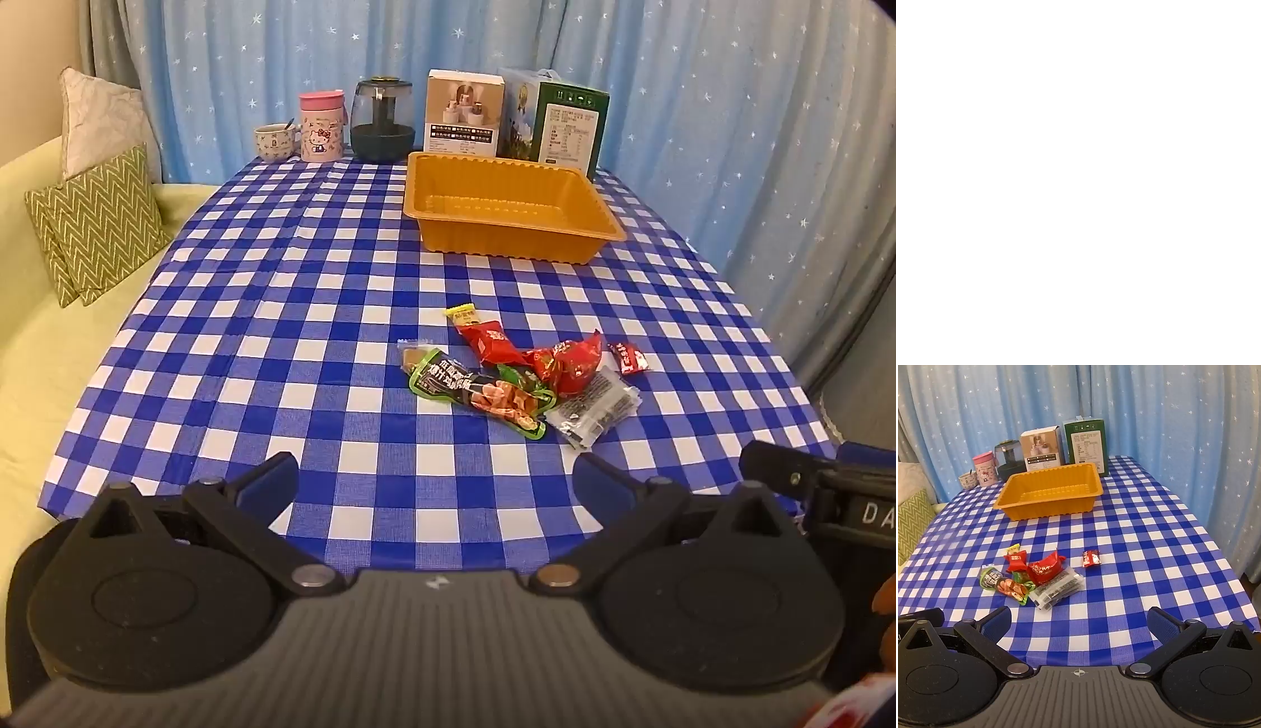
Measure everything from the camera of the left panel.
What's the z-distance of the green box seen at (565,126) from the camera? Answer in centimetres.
~59 cm
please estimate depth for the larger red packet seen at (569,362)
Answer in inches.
~13 in
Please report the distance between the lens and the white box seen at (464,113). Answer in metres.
~0.65 m
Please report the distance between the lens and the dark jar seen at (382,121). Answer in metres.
~0.71 m
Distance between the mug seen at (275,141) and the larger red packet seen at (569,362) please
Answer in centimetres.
~71 cm
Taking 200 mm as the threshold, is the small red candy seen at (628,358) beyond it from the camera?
yes
